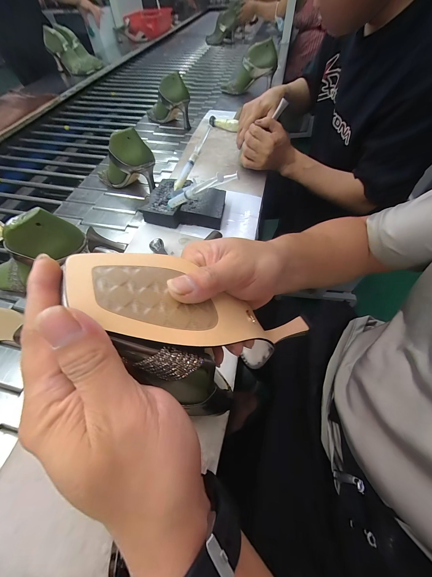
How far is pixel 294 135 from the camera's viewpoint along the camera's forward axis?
205.5 centimetres

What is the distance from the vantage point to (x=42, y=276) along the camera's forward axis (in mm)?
127

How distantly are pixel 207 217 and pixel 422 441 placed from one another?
0.441m

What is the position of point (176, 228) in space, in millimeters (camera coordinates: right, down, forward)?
(-85, -130, 490)

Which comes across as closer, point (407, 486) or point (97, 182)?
point (407, 486)

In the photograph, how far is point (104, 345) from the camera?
11.2 centimetres

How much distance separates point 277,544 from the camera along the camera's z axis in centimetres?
32.9

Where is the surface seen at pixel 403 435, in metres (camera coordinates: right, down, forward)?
(0.195, 0.153, 0.237)

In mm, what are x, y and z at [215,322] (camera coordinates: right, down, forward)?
(0, 25, 167)

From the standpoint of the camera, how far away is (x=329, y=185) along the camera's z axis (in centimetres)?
57.9

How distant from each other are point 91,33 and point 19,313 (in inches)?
92.23

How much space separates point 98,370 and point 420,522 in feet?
0.981

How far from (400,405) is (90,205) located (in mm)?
770

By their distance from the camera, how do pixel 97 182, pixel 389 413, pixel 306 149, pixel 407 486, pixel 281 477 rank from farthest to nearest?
1. pixel 306 149
2. pixel 97 182
3. pixel 281 477
4. pixel 389 413
5. pixel 407 486

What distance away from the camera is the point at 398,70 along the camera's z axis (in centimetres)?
42.9

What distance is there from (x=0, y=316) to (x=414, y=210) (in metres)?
0.693

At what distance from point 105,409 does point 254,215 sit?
484 mm

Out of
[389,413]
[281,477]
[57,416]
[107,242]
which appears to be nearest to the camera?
[57,416]

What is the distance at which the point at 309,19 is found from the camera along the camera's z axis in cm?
149.2

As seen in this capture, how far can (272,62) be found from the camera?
32.69 inches

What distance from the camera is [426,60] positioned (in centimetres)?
39.7

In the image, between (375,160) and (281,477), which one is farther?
(375,160)

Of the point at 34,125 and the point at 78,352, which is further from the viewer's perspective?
the point at 34,125
